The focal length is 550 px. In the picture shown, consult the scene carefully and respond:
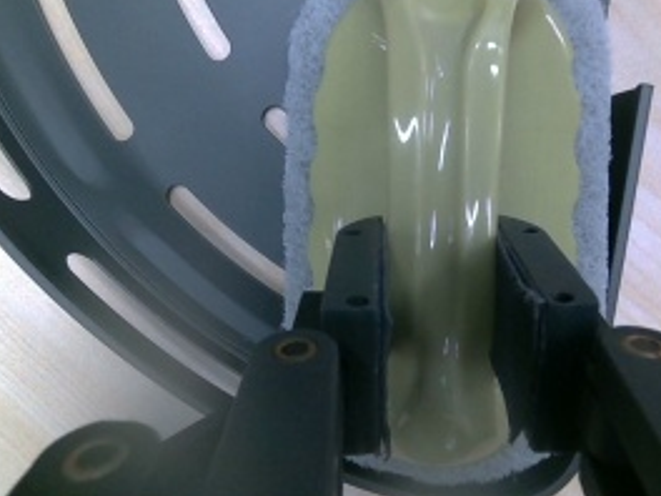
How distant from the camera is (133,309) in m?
0.192

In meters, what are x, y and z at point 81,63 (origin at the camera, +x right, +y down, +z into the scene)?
(-0.078, -0.059, 0.179)

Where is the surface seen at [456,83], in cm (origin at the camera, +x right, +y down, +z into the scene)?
(2.2, -2.8, 9.1)

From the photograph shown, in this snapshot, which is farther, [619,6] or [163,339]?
[163,339]

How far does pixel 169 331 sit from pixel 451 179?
0.131 m

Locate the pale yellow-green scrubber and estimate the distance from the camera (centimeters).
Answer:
(446, 166), 9.1 centimeters

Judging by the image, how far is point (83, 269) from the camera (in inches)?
7.46

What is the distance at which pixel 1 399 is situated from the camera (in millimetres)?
202

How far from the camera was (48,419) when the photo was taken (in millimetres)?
202

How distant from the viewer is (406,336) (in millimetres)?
95

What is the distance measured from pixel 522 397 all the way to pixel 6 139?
6.70 inches

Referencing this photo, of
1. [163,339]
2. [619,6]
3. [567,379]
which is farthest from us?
[163,339]

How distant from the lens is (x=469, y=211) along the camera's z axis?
0.301ft

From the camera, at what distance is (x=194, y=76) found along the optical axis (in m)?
0.176

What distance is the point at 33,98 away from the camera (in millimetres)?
182

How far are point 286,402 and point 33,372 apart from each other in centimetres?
16.8

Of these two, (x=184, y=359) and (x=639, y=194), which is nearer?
(x=639, y=194)

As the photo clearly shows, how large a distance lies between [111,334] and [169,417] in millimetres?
57
